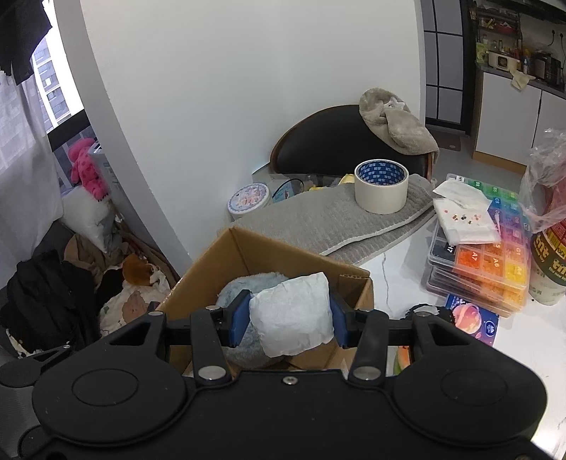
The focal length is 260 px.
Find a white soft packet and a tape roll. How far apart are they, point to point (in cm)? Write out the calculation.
White soft packet: pixel (289, 315), depth ≈ 12.1 cm
Tape roll: pixel (370, 181), depth ≈ 39.2 cm
Offset in the image plane ≈ 17.4 cm
Depth offset = 39.2 - 12.1 = 27.1 cm
Straight-line distance = sqrt(offset in the image plane^2 + depth offset^2) = sqrt(17.4^2 + 27.1^2) = 32.2 cm
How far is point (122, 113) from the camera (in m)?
0.427
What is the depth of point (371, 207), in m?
0.382
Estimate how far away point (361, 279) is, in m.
0.208
